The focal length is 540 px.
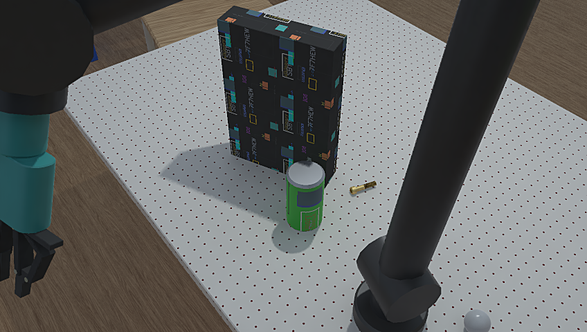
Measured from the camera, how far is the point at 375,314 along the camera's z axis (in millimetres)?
822

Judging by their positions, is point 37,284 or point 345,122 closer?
point 345,122

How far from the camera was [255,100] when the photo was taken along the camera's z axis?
0.985 metres

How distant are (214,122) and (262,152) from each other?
0.182 m

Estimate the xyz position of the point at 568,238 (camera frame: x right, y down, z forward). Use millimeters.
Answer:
(494, 130, 970)

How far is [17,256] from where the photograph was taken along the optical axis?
0.477 m

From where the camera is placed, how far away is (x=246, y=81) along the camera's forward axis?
96.6 centimetres

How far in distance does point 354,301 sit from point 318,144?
290mm

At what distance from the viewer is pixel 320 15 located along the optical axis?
5.026 feet

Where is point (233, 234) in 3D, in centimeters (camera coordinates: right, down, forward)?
(-10.8, 12.3, 97.4)

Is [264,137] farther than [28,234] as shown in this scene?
Yes

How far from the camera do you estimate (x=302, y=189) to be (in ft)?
2.939

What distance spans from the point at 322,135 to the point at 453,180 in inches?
15.17

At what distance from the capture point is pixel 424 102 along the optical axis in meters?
1.251

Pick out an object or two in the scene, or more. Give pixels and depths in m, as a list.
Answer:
- bolt (361, 187): 1.041 m
- can (304, 195): 0.906 m
- box (282, 89): 0.938 m
- ball (477, 321): 0.811 m

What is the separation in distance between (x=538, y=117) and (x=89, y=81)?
104.7cm

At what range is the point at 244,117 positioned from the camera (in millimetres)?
1030

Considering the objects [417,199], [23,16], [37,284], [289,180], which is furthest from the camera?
[37,284]
